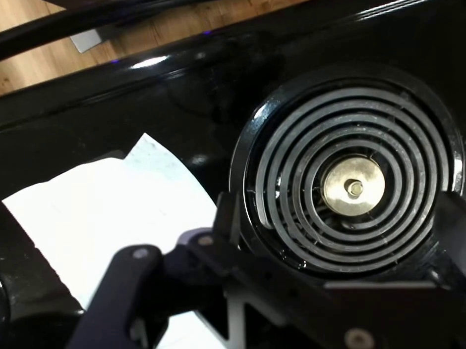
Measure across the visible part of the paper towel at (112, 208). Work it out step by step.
Physical span ≈ 16.1 cm
Edge pixels: (43, 254), (182, 163)
Span in pixels = sqrt((182 - 43)^2 + (254 - 163)^2) = 166 px
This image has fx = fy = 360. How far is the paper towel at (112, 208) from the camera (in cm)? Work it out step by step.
Depth = focal length * physical span / span in pixels = 360 * 16.1 / 166 = 34.9 cm
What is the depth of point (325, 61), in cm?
32.8
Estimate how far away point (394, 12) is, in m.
0.323
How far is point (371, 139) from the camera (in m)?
0.335
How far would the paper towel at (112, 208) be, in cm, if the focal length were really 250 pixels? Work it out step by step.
Depth = focal length * physical span / span in pixels = 250 * 16.1 / 166 = 24.2 cm
